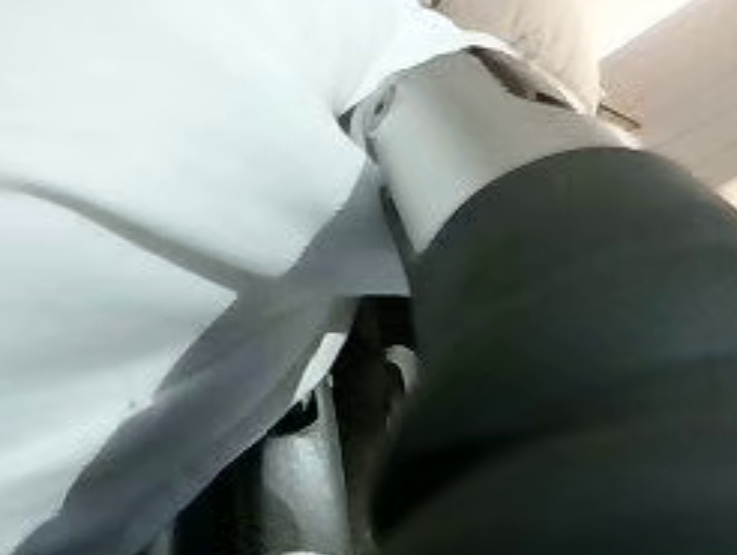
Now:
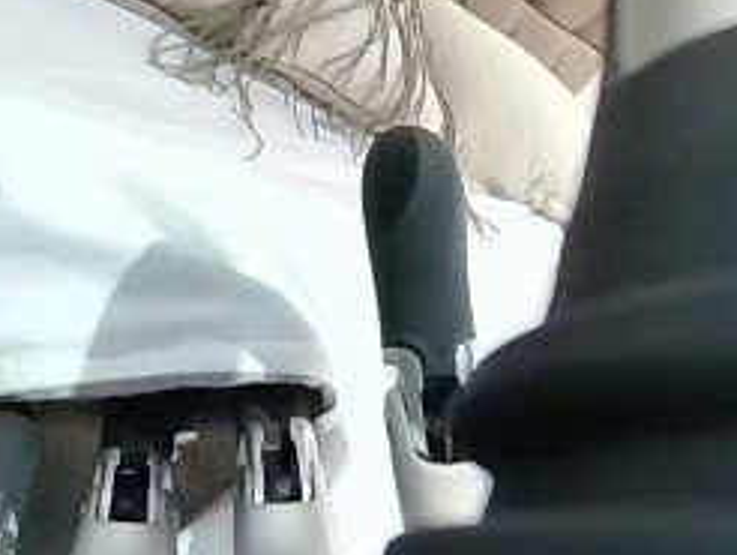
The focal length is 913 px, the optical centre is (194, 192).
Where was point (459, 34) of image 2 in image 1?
out of view
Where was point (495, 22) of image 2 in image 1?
out of view
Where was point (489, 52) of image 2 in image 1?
out of view
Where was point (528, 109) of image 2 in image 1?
out of view
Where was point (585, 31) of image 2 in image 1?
out of view
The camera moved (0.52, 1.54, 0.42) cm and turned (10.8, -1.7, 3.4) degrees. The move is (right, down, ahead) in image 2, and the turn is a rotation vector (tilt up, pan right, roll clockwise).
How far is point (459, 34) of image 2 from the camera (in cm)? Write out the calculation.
Same point in image 1: out of view, so can't triangulate
Depth by eye ≈ 133.2 cm
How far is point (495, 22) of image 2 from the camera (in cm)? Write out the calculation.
Same point in image 1: out of view, so can't triangulate
Depth by eye ≈ 167.5 cm
